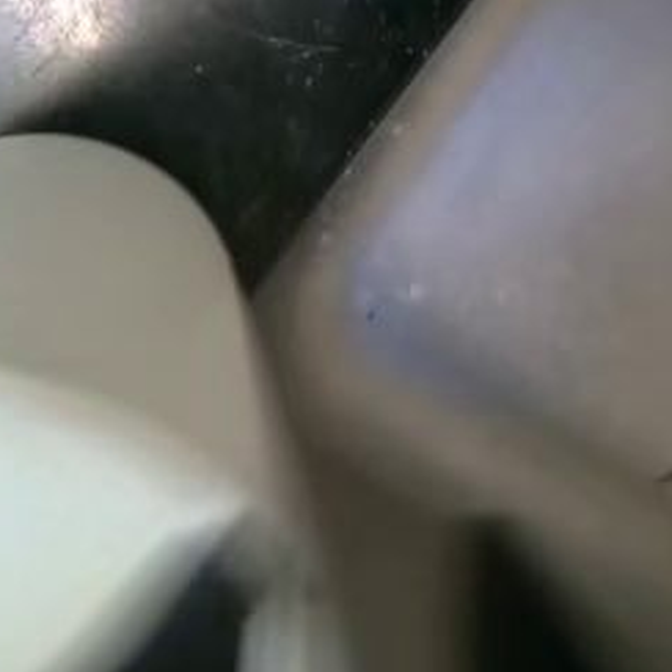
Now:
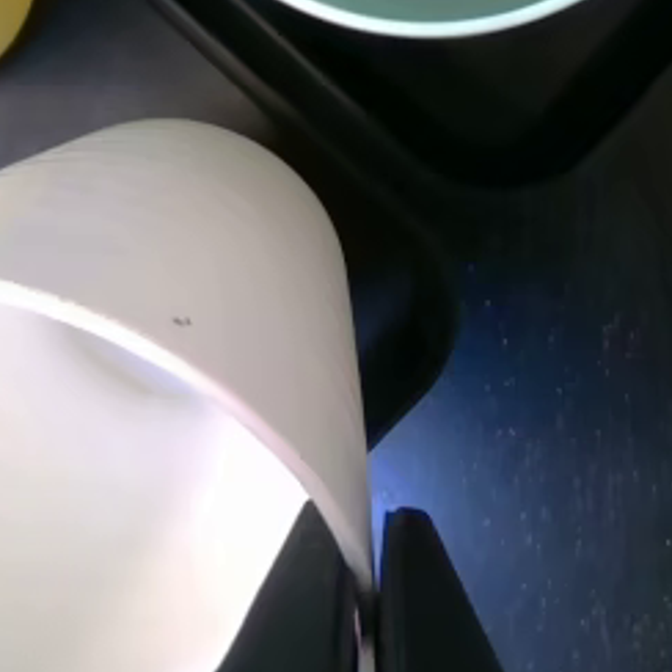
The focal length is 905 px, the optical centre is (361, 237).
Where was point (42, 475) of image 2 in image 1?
out of view
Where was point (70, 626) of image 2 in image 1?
out of view
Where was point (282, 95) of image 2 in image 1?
out of view
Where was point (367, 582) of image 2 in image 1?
on the gripper
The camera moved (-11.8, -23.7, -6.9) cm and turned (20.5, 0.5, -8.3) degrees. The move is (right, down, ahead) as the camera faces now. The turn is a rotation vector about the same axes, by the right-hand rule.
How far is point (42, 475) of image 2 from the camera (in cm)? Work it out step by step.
In image 1: out of view, so can't triangulate
Depth ≈ 12.8 cm
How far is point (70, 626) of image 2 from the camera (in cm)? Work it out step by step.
In image 1: out of view, so can't triangulate
Depth ≈ 11.6 cm
